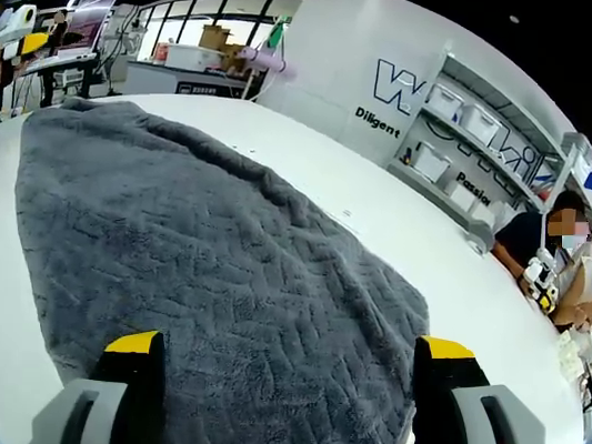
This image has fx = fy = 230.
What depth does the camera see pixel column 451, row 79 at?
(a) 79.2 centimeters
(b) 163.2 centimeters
(b) 163.2 centimeters
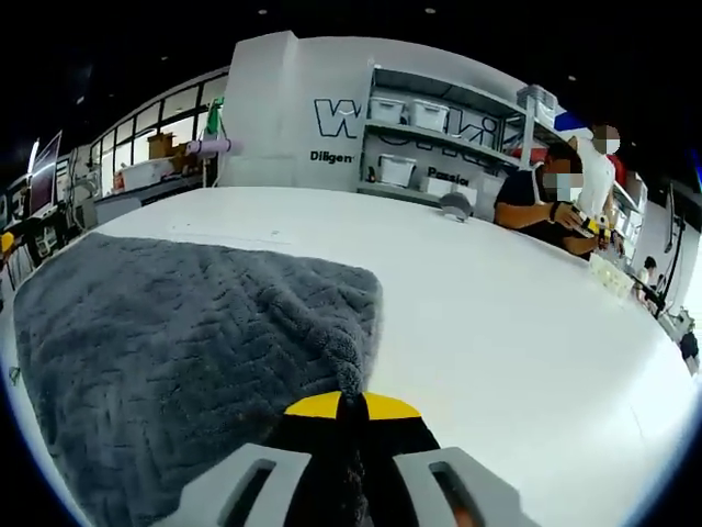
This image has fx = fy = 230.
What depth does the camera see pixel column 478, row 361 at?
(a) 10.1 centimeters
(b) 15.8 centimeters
(b) 15.8 centimeters
